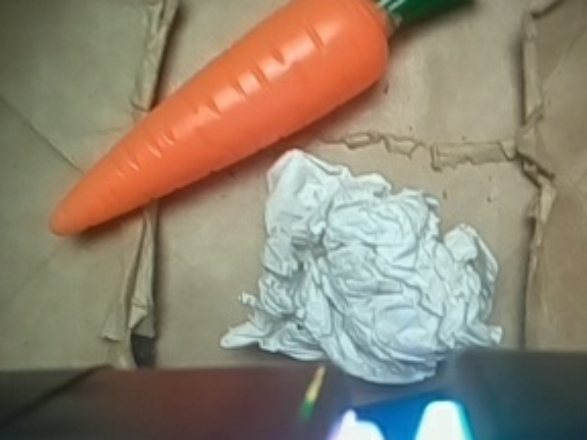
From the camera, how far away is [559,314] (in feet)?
0.586

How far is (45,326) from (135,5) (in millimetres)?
86

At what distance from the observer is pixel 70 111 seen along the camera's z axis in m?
0.180

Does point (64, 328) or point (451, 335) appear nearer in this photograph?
point (451, 335)

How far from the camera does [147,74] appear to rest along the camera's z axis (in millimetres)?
177

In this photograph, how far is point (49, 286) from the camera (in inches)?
7.05

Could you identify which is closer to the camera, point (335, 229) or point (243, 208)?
point (335, 229)

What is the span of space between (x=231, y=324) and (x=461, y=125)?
83 mm

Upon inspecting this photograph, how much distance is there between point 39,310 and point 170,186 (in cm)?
4.8

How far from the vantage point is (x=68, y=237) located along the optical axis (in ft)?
0.590

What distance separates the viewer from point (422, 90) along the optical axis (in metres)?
0.184

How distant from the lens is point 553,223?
180 mm

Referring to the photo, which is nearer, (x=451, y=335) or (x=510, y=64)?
(x=451, y=335)

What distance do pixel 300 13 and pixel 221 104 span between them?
0.096 feet

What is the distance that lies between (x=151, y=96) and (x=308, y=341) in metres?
0.075

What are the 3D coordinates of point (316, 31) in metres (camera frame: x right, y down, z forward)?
(0.005, -0.045, 0.158)

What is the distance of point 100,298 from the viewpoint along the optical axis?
0.582 feet

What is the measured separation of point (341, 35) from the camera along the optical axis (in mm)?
158

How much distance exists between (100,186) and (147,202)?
1.5 centimetres

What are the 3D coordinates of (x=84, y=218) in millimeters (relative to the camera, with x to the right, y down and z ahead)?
(-49, 0, 165)

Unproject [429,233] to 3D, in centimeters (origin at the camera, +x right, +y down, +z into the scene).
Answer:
(2.9, 0.3, 14.2)
